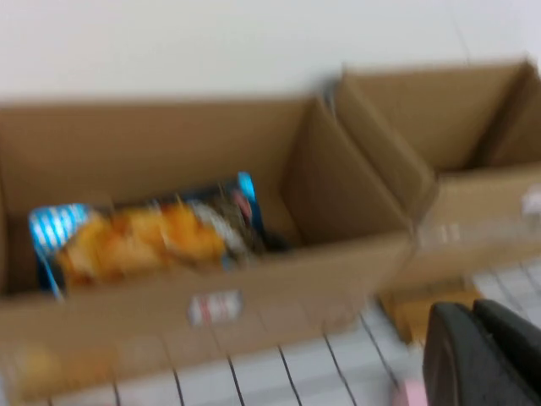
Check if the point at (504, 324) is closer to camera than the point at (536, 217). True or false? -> true
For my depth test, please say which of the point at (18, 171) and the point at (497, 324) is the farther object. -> the point at (18, 171)
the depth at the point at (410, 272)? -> 51 cm
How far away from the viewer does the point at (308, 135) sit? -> 53 cm
